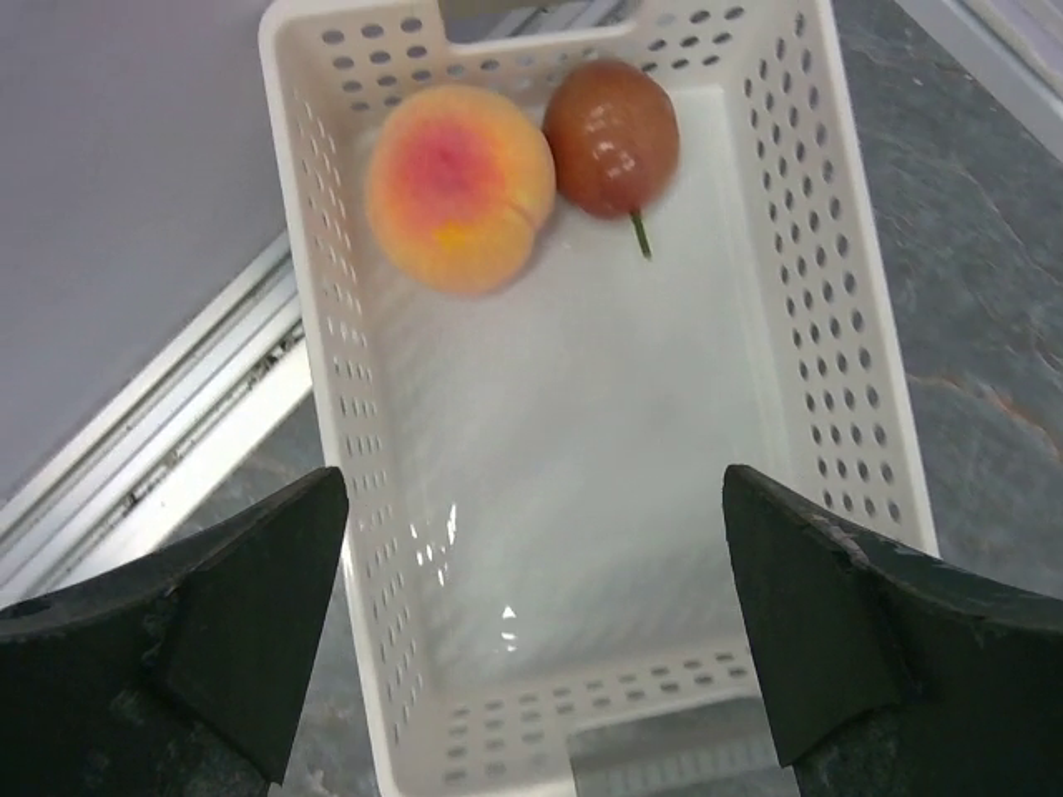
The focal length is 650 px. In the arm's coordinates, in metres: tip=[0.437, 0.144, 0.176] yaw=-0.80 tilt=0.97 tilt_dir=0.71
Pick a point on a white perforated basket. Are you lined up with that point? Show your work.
White perforated basket: at (533, 439)
Where the gripper would land, going straight down: (509, 469)
Gap right in the picture ≈ 0.012 m
Gap up in the picture ≈ 0.014 m
Picture right, in the arm's axes = (cos(yaw), sin(yaw)) = (cos(-0.80), sin(-0.80)) = (0.697, -0.717)
Picture up, in the arm's axes = (-sin(yaw), cos(yaw)) = (0.717, 0.697)
Move = gap right × picture right + gap up × picture up = 0.012 × (0.697, -0.717) + 0.014 × (0.717, 0.697) = (0.018, 0.001) m
Target = tip + move = (0.437, 0.144) + (0.018, 0.001) = (0.455, 0.145) m
Length of the move = √(0.018² + 0.001²) = 0.018 m
Lined up (within 0.02 m)? 0.018 < 0.02, so yes
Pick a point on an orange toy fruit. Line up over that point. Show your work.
Orange toy fruit: at (459, 181)
Where the gripper would land, going straight down: (509, 469)
Gap right in the picture ≈ -0.020 m
Gap up in the picture ≈ 0.104 m
Picture right, in the arm's axes = (cos(yaw), sin(yaw)) = (cos(-0.80), sin(-0.80)) = (0.697, -0.717)
Picture up, in the arm's axes = (-sin(yaw), cos(yaw)) = (0.717, 0.697)
Move = gap right × picture right + gap up × picture up = -0.020 × (0.697, -0.717) + 0.104 × (0.717, 0.697) = (0.061, 0.087) m
Target = tip + move = (0.437, 0.144) + (0.061, 0.087) = (0.498, 0.231) m
Length of the move = √(0.061² + 0.087²) = 0.106 m
Lined up before the move (within 0.02 m)? 0.106 ≥ 0.02, so no
